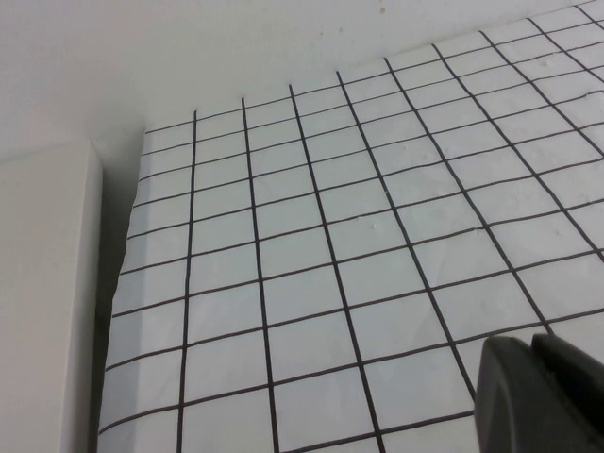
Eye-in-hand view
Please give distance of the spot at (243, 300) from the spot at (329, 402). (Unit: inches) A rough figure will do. about 4 in
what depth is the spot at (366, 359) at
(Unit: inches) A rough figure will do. about 12 in
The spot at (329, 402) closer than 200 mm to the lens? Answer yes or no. no
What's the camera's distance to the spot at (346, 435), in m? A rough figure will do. about 0.28 m
